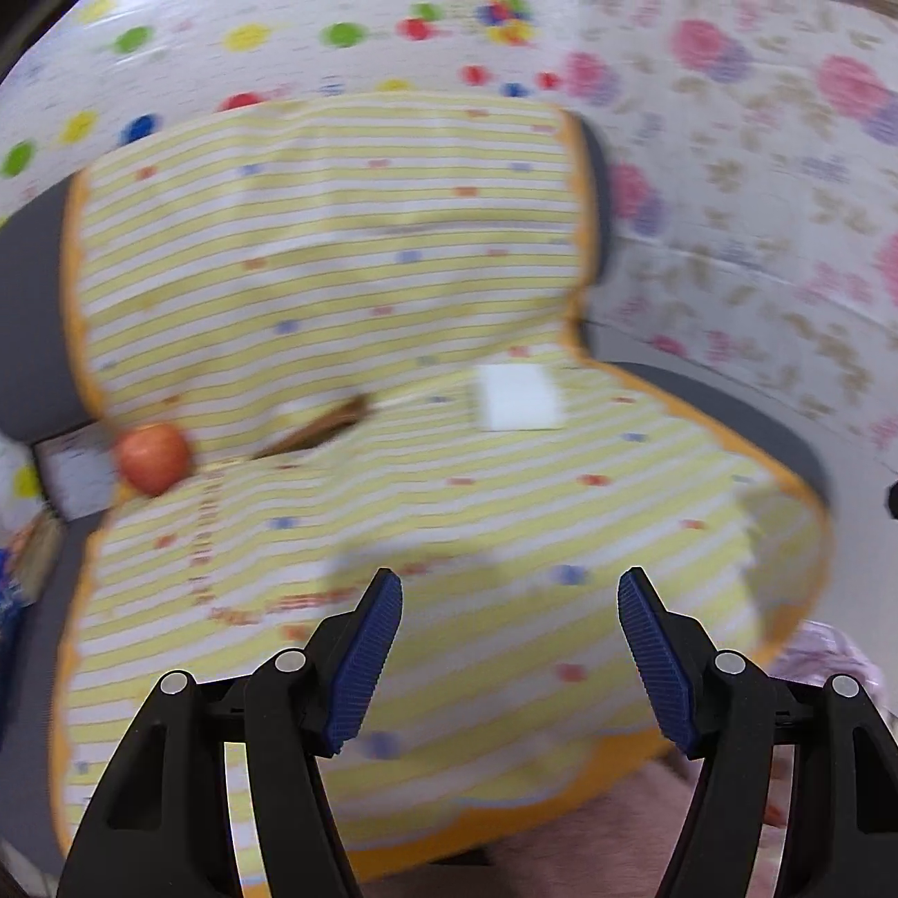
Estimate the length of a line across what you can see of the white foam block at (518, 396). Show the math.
Real size ≈ 7.4 cm
Edges: (477, 398), (560, 395)
Size in the image = √((560 - 477)² + (398 - 395)²) = 83 px
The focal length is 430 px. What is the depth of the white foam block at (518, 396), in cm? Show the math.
Distance = focal length · real size / size in the image = 430 · 7.4 / 83 = 38.3 cm
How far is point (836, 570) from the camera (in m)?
0.550
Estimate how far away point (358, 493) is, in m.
0.288
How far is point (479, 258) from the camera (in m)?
0.413
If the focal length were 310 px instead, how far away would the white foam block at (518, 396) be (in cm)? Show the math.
Distance = focal length · real size / size in the image = 310 · 7.4 / 83 = 27.6 cm
